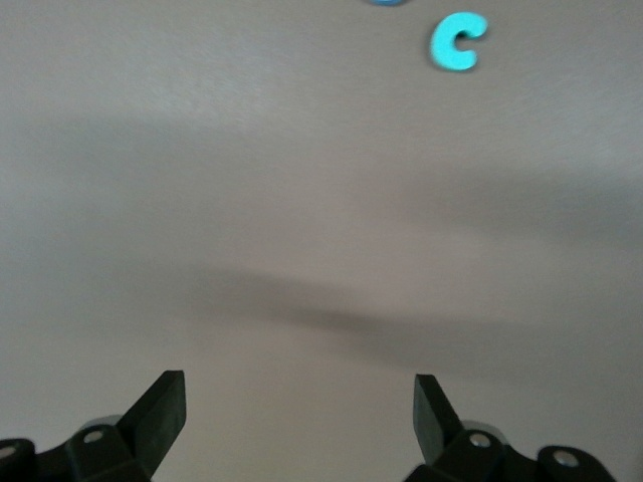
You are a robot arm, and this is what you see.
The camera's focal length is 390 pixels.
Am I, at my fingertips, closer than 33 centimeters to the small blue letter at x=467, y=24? Yes.
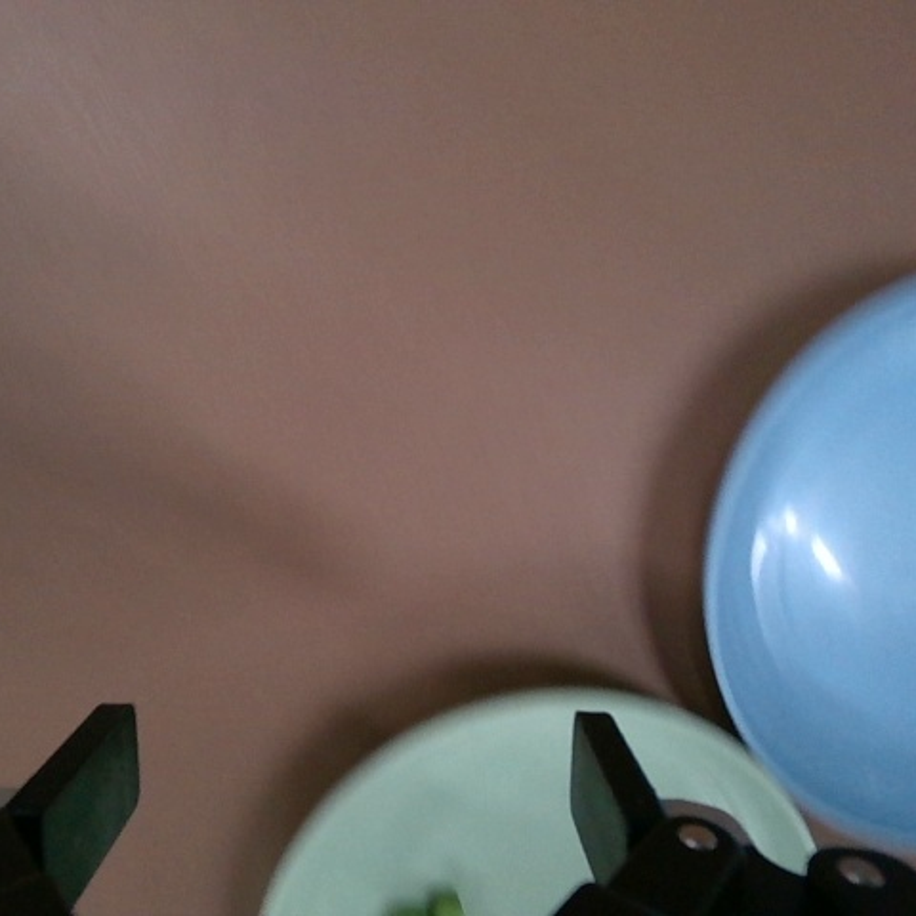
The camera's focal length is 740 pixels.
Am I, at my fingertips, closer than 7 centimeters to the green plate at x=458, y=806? No.
